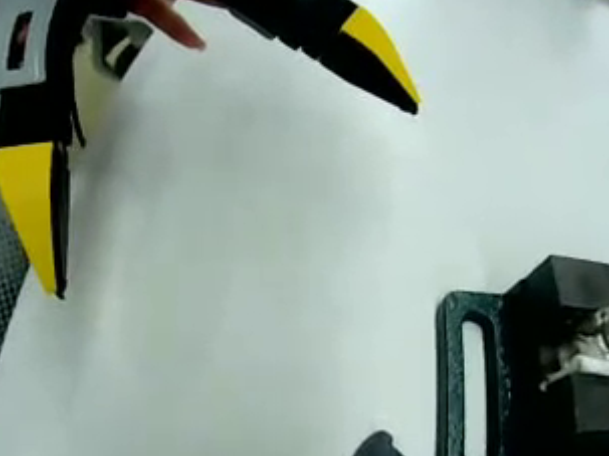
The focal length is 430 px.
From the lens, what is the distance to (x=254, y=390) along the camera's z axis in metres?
0.14

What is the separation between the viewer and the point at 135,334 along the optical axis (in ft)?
0.51

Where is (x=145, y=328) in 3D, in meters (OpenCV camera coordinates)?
(-0.062, 0.039, 0.156)

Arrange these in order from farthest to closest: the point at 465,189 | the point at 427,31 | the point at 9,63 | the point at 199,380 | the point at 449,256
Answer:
the point at 427,31 > the point at 465,189 > the point at 449,256 > the point at 199,380 > the point at 9,63

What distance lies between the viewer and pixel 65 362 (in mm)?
146

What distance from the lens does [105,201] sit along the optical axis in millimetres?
194

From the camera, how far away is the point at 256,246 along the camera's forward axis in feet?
0.59

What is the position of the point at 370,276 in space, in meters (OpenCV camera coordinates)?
(0.027, 0.019, 0.172)

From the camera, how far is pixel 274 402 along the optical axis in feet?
0.46

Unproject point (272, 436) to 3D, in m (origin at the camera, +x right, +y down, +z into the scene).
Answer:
(-0.010, 0.071, 0.134)

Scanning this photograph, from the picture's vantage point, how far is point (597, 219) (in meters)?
0.20

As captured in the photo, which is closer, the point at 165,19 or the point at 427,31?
the point at 165,19

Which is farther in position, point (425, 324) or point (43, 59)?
point (425, 324)

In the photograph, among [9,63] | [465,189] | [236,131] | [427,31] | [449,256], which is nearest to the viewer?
[9,63]

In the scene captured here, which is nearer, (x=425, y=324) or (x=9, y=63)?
(x=9, y=63)

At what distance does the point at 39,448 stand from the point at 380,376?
0.14 meters

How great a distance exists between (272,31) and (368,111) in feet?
0.26

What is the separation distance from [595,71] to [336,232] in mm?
313

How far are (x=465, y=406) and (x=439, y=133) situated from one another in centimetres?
14.7

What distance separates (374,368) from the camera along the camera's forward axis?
149 mm

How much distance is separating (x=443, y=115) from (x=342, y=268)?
0.405 ft

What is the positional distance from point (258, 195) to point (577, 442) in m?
0.16

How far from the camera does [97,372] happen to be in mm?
144
